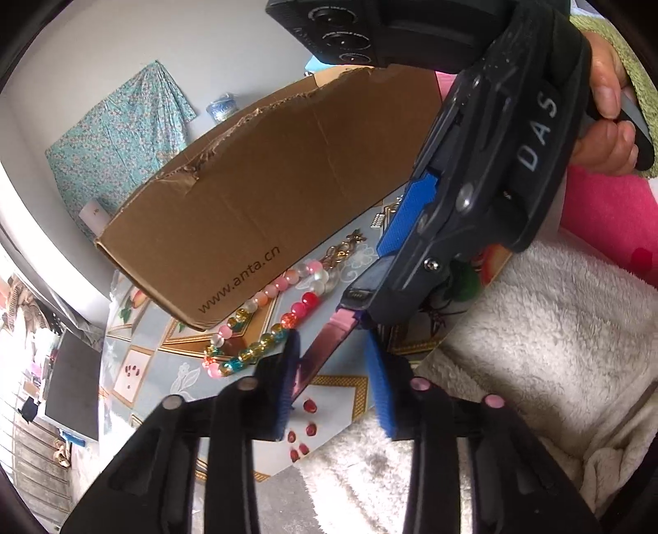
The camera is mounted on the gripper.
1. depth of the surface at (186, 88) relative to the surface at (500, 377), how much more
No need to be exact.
1252 mm
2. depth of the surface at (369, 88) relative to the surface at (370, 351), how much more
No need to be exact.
45 mm
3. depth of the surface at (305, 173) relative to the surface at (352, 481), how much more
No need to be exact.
65 mm
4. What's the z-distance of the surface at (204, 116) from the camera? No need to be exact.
1565 mm
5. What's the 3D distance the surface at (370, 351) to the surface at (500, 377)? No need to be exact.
72 mm
